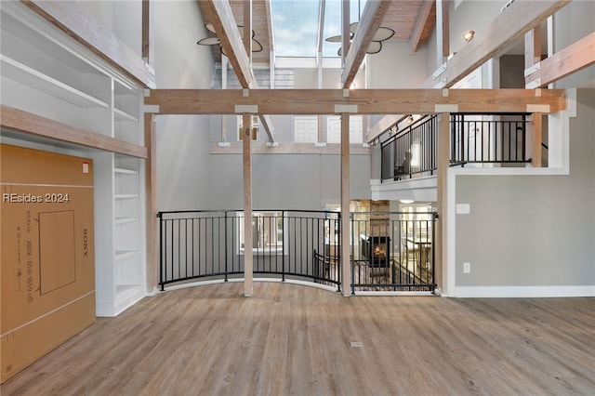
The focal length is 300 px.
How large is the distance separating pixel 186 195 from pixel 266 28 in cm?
486

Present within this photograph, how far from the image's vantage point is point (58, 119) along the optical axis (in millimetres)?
3129

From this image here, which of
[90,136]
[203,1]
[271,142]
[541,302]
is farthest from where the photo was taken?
[271,142]

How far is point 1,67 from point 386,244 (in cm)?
615

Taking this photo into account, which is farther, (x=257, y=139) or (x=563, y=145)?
(x=257, y=139)

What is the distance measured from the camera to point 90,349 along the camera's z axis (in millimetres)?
2666

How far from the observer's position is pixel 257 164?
8109 mm

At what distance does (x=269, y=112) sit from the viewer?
410cm

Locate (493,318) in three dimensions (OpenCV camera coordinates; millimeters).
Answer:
(2175, 1338, 3303)

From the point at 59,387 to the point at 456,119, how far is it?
655 centimetres

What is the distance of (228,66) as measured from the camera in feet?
28.1

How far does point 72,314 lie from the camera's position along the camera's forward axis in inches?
115

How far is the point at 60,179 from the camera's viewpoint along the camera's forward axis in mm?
2807

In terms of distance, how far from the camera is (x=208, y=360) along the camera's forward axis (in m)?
2.46

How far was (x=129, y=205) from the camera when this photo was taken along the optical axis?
418 cm

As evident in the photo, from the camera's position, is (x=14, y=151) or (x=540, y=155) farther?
(x=540, y=155)

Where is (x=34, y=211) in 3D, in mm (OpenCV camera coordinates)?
(-2230, 114, 2523)

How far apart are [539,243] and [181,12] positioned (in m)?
7.70

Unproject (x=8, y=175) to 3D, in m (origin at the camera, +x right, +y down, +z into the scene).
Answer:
(-2.22, -0.17, 2.28)

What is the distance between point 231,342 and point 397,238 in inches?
314

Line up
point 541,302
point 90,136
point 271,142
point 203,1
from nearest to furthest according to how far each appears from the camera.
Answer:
point 203,1
point 90,136
point 541,302
point 271,142

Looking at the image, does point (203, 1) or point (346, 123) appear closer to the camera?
point (203, 1)

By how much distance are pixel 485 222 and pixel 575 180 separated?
1.30m
